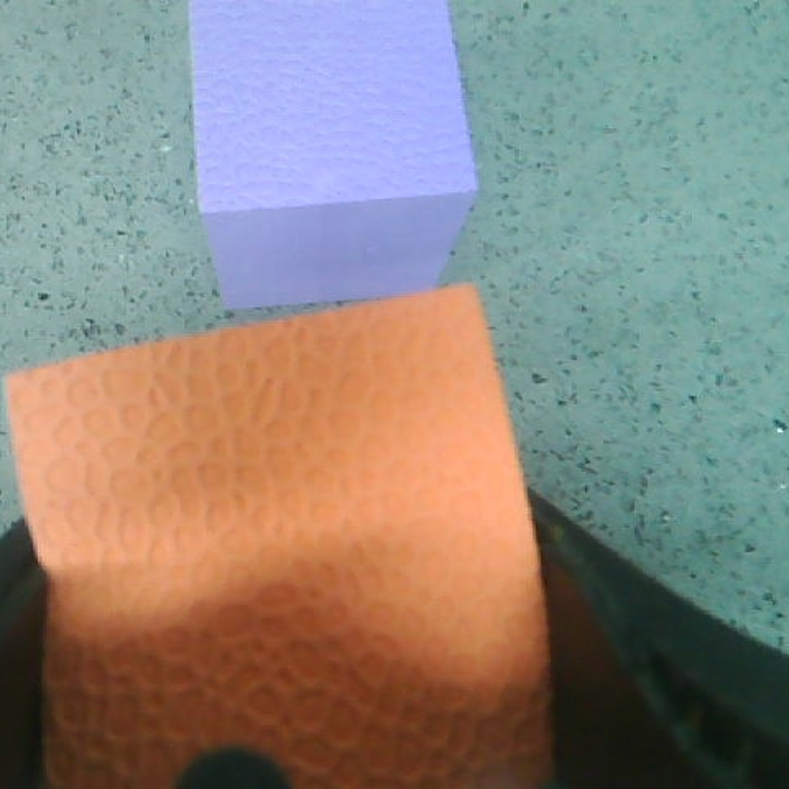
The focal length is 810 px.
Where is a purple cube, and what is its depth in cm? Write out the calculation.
Pixel: (337, 176)
Opposite edges: (198, 155), (468, 137)
Size in the image = √((468 − 198)² + (155 − 137)²) = 271 px
Actual size ≈ 5.7 cm
Depth = focal length × actual size ÷ size in the image = 810 × 5.7 ÷ 271 = 17.0 cm
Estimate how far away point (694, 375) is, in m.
0.216
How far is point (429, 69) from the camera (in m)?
0.175
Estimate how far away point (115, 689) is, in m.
0.086
